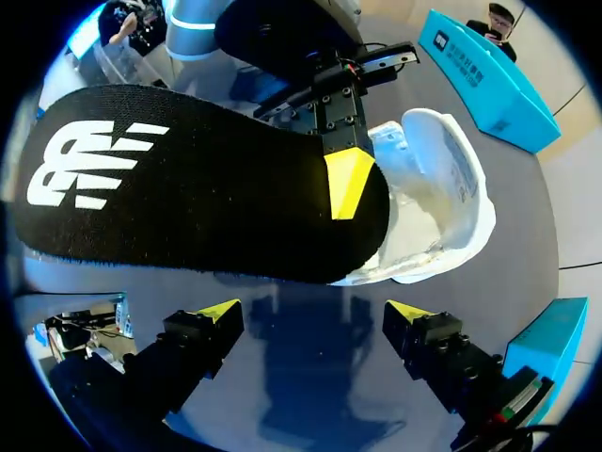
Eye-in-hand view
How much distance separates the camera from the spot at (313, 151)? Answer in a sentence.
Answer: The range from the camera to the spot at (313, 151) is 4 in.
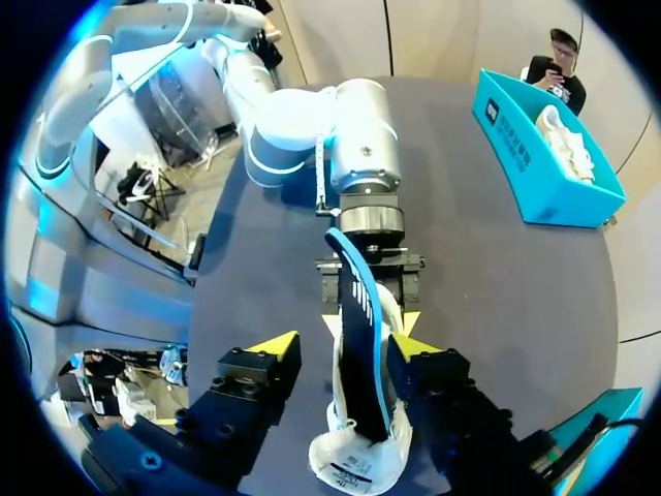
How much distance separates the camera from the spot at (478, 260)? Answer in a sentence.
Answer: The range from the camera to the spot at (478, 260) is 12 in.
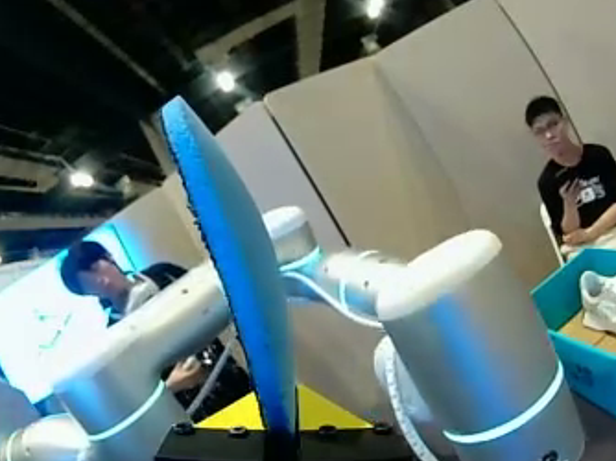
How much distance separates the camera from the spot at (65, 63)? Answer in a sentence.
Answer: The range from the camera to the spot at (65, 63) is 143 in.
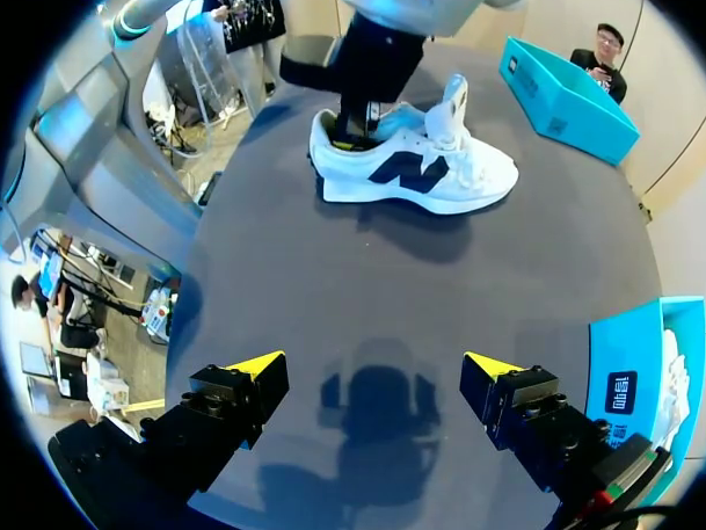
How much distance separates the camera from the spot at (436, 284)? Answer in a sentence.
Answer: The range from the camera to the spot at (436, 284) is 11 in.
